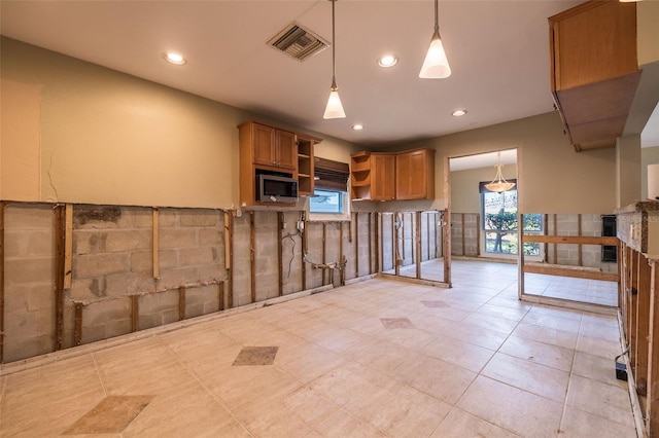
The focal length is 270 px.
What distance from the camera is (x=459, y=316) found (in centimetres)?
329

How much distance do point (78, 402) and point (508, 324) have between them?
384 centimetres

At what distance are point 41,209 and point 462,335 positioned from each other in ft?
13.2

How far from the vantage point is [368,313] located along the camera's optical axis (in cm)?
344

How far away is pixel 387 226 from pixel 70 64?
5.49 metres

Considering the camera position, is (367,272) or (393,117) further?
(367,272)

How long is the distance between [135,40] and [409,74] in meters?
2.45

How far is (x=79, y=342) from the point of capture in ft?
8.04

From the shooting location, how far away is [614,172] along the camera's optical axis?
3361 millimetres

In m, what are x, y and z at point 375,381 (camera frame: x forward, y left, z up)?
(1.97, -0.33, -1.18)

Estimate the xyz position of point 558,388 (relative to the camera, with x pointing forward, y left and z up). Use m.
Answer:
(1.89, -1.59, -1.18)

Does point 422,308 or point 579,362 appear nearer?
point 579,362

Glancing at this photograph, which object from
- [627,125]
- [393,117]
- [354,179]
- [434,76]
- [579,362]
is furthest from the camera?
[354,179]

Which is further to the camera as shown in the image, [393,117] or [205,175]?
[393,117]

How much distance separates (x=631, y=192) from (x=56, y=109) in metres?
5.69

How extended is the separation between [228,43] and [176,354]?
107 inches

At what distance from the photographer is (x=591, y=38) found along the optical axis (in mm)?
1745

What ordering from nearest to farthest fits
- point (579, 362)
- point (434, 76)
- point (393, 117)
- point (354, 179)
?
point (434, 76) < point (579, 362) < point (393, 117) < point (354, 179)

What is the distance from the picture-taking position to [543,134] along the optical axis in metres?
3.79

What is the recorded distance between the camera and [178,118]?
307 centimetres

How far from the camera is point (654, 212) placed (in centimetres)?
121

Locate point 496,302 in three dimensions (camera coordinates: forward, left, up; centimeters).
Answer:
(382, -235, -118)

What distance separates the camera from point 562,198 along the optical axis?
12.1 ft
